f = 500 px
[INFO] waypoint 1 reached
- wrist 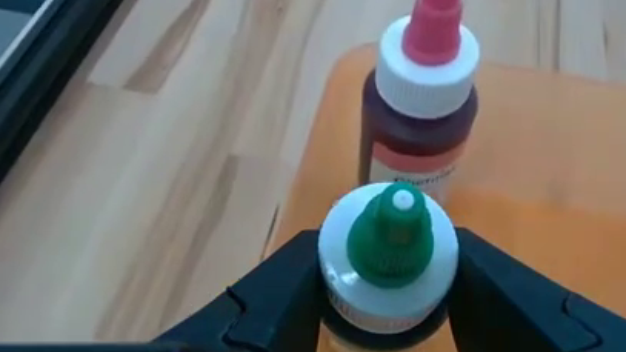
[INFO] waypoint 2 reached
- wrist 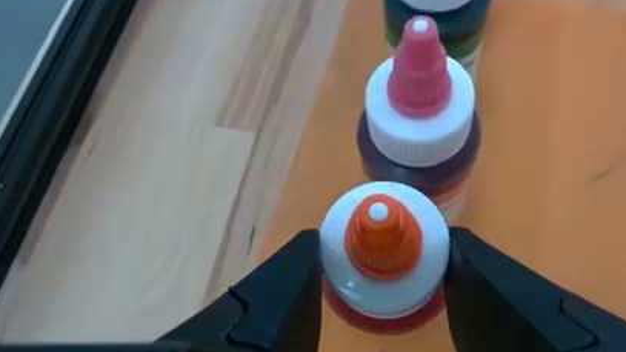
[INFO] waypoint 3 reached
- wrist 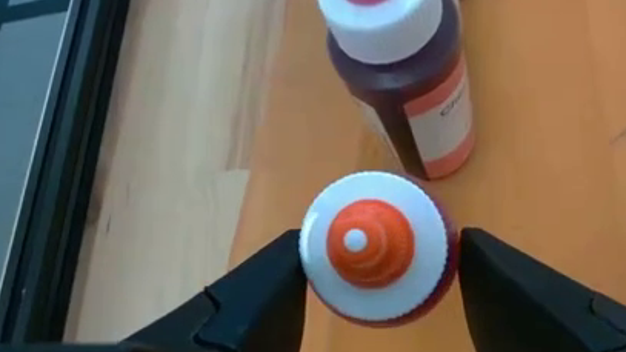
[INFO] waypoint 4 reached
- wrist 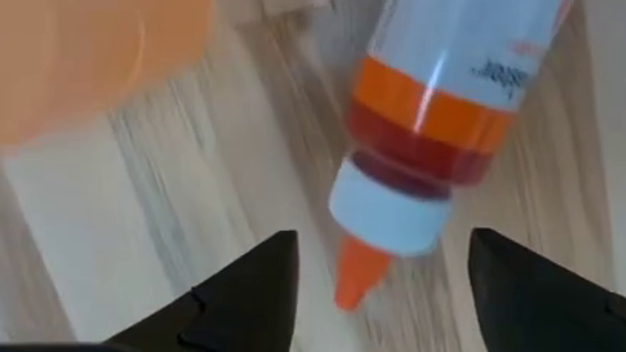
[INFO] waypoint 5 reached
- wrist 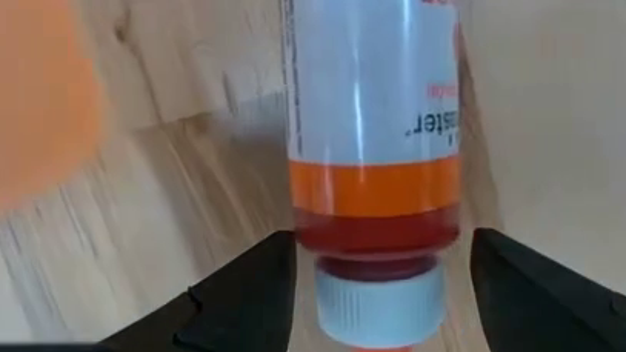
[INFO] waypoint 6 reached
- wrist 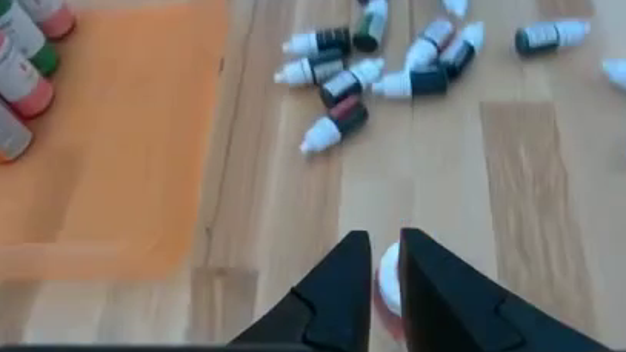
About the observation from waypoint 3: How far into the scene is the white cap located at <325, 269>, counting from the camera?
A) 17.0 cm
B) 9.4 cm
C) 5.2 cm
B
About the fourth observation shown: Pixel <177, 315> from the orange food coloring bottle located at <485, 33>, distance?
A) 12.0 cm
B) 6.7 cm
B
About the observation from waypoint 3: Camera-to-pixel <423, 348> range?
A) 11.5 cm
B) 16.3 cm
B
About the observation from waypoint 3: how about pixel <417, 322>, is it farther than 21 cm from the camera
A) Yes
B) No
B
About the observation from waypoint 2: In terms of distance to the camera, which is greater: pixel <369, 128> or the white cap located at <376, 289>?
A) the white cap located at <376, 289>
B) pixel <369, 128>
B
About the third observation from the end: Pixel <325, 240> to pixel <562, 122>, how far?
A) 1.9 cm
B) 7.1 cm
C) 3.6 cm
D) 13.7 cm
B
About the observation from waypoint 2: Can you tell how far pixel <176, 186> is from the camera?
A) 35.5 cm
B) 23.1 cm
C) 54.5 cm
B
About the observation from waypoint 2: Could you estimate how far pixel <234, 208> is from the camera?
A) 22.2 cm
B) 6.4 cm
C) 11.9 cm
A
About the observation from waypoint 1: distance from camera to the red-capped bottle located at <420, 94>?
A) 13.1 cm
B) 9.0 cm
A
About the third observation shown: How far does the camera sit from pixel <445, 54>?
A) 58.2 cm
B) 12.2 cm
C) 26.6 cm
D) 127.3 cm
B
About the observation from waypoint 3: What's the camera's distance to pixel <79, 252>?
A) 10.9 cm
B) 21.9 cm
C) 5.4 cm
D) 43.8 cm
B
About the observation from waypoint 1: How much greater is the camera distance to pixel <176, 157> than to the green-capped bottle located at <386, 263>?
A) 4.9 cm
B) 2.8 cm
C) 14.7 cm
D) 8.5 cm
C
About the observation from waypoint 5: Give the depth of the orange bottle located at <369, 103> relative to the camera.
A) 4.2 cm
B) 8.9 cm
B
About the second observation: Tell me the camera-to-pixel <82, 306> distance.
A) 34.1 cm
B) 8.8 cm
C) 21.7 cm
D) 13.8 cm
C
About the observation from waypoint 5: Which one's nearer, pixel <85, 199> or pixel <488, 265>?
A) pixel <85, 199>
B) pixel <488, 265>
B
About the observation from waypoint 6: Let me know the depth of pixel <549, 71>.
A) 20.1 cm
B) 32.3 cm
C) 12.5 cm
B
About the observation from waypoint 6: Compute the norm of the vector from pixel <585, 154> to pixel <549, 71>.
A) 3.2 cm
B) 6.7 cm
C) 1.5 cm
B
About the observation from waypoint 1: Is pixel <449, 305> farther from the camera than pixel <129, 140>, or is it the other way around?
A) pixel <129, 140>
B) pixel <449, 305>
A
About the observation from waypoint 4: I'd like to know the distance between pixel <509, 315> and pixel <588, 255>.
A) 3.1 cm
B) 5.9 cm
B
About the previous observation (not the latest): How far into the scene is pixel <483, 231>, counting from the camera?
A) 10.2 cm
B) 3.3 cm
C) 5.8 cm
A
